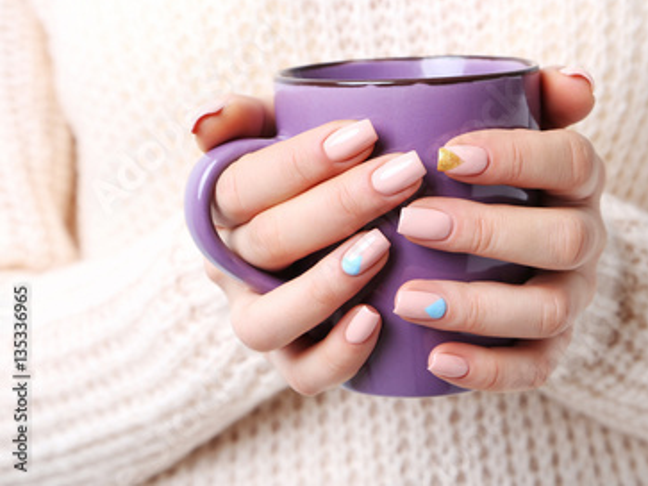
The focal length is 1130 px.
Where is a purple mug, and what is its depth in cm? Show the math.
Pixel: (400, 127)
Endpoints: (347, 385), (425, 59)
Size in the image = √((425 − 347)² + (385 − 59)²) = 335 px
Physical size ≈ 10.9 cm
Distance from the camera = focal length × physical size / size in the image = 1130 × 10.9 / 335 = 36.8 cm
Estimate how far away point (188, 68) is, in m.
0.54
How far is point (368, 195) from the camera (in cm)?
35.5
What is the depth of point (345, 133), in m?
0.36
